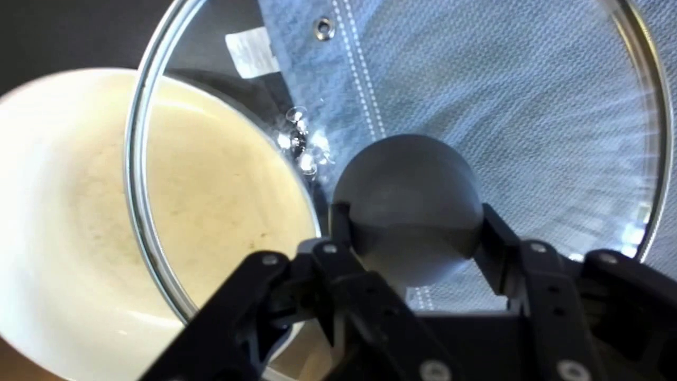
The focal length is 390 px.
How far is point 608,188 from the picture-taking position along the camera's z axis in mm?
361

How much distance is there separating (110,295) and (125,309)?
19mm

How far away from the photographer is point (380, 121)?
1.084 ft

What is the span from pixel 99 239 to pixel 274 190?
0.169 metres

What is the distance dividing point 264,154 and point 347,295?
25.9 centimetres

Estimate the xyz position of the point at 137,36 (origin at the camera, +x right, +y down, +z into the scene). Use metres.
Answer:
(-0.161, -0.123, 0.307)

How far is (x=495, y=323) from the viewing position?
94mm

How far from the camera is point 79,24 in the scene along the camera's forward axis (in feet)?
0.993

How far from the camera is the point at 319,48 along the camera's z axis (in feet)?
1.013

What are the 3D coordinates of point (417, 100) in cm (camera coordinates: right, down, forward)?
(6.4, -7.7, 32.5)

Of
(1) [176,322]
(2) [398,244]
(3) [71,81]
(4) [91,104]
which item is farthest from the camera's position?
(1) [176,322]

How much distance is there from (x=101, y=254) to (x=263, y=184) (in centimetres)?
16.6

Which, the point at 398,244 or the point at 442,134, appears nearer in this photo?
the point at 398,244

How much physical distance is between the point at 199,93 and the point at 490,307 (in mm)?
337

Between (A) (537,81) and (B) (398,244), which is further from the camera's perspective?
(A) (537,81)

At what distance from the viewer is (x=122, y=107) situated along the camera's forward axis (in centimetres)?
31.3

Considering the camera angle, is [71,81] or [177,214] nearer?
[71,81]

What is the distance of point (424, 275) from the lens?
149mm

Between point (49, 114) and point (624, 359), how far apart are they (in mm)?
354

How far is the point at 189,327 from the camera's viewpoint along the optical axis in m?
0.089

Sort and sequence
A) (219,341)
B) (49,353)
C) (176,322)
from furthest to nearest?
(176,322), (49,353), (219,341)

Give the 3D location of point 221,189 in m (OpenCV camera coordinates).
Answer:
(-0.107, -0.002, 0.349)

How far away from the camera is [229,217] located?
357 millimetres
